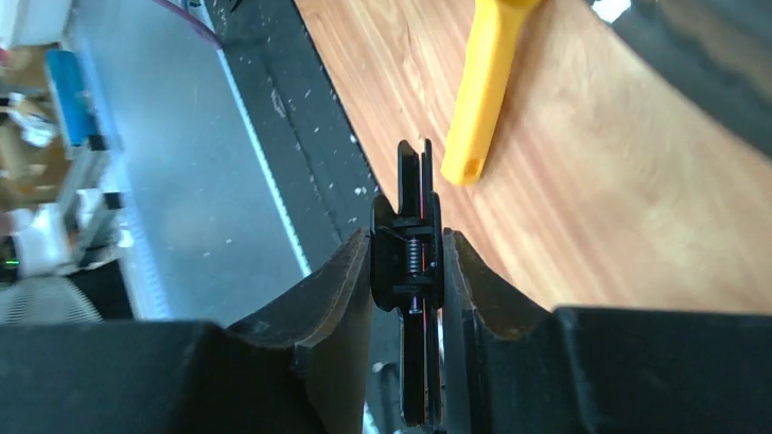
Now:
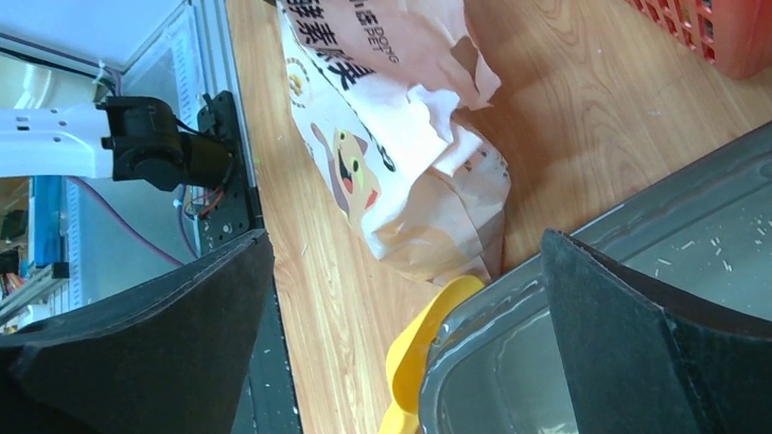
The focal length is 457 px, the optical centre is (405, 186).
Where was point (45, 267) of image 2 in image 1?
[83, 143]
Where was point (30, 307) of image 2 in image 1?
[83, 193]
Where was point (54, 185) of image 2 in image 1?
[70, 66]
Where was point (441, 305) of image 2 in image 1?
out of view
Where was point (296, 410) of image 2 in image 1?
[354, 137]
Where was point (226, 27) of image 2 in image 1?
out of view
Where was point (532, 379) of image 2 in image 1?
out of view
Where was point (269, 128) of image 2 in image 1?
out of view
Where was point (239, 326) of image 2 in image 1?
on the gripper
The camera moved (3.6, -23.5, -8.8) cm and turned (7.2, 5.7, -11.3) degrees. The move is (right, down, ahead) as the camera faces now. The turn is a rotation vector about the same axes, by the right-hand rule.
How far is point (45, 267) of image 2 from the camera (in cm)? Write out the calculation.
Same point in image 1: (83, 143)
Lens distortion: small
With the camera's turn undone = (83, 143) rotated by (-7.2, -5.7, 11.3) degrees = (25, 128)
Shift in y = 128 - 267 = -139 px
Pixels from centre = 128 - 186 = -58 px
Depth = (focal length × move down - pixels from centre × move ahead) / shift = (457 × (-23.5) - (-58) × (-8.8)) / (-139) = (-10739.5 - 510.4) / (-139) = -11249.9 / (-139) = 80.9 cm
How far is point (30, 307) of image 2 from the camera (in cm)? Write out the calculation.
Same point in image 1: (83, 193)
Lens distortion: small
With the camera's turn undone = (83, 193) rotated by (-7.2, -5.7, 11.3) degrees = (9, 180)
Shift in y = 180 - 307 = -127 px
Pixels from centre = 180 - 186 = -6 px
Depth = (focal length × move down - pixels from centre × move ahead) / shift = (457 × (-23.5) - (-6) × (-8.8)) / (-127) = (-10739.5 - 52.8) / (-127) = -10792.3 / (-127) = 85.0 cm
